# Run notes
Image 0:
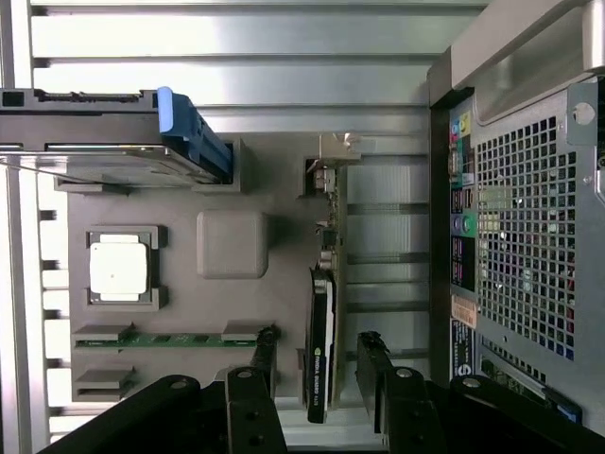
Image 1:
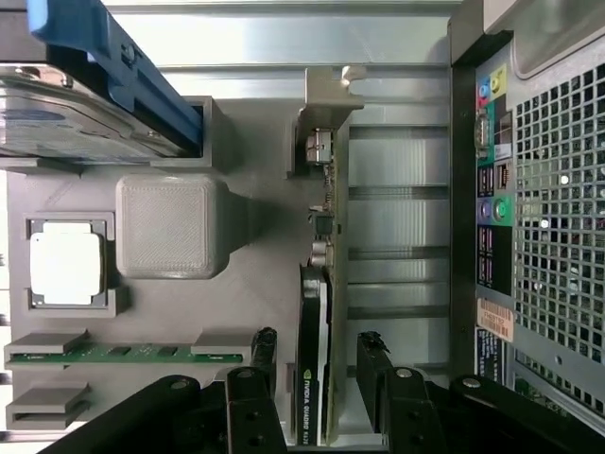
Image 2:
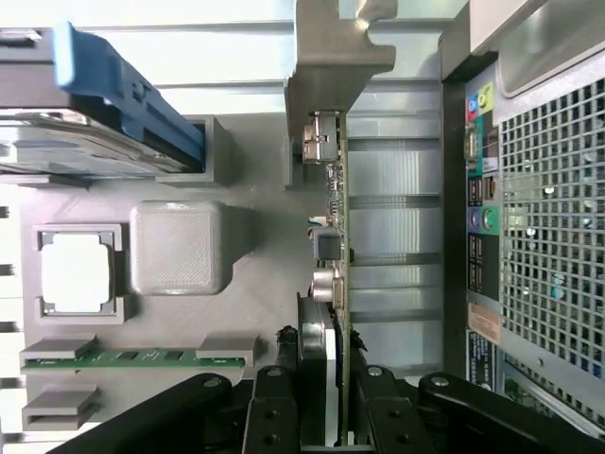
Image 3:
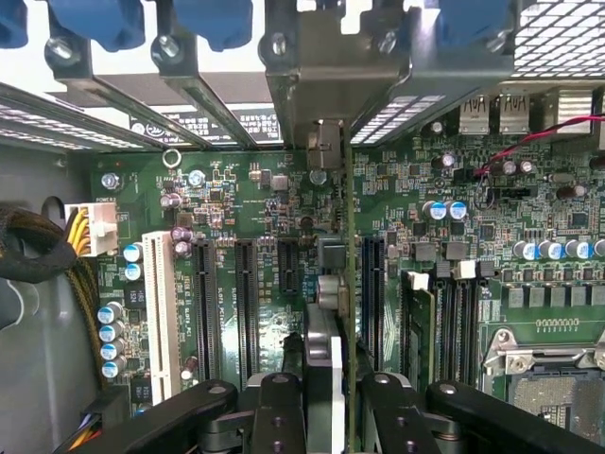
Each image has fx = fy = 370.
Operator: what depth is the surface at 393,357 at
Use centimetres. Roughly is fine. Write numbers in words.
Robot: Nineteen centimetres.
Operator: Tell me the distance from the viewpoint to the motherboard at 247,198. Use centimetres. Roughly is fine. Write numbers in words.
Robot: Eighteen centimetres.
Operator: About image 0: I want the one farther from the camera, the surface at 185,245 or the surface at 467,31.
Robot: The surface at 185,245.
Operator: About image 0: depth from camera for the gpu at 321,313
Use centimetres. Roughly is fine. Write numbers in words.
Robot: Twenty-two centimetres.
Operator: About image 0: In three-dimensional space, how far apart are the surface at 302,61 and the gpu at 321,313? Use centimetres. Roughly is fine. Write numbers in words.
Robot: Twenty centimetres.
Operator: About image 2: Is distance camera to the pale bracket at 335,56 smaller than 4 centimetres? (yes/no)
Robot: No.
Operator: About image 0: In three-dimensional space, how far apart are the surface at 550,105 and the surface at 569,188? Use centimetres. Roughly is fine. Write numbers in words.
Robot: Four centimetres.
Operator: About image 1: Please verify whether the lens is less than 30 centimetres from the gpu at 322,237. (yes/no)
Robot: Yes.
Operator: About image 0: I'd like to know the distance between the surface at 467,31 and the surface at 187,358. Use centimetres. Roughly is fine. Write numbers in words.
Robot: Thirty centimetres.
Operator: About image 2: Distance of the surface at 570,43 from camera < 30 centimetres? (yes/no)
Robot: Yes.
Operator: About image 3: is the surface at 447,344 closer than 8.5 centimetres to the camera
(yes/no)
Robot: No.
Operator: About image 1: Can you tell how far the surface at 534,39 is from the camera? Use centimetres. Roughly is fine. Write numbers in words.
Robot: Eighteen centimetres.
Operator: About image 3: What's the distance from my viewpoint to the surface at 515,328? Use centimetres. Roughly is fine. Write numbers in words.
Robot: Nineteen centimetres.
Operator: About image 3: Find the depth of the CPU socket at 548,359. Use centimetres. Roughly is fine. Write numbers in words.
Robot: Eighteen centimetres.
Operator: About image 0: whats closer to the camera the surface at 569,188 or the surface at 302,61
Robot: The surface at 569,188.
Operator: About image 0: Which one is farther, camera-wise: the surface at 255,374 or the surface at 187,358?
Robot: The surface at 187,358.
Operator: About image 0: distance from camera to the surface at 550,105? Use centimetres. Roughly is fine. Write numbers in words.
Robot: Seventeen centimetres.
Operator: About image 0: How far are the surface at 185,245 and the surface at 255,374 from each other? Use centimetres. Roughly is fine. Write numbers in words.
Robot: Twenty centimetres.
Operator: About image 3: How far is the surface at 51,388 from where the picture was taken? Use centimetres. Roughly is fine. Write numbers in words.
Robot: Sixteen centimetres.
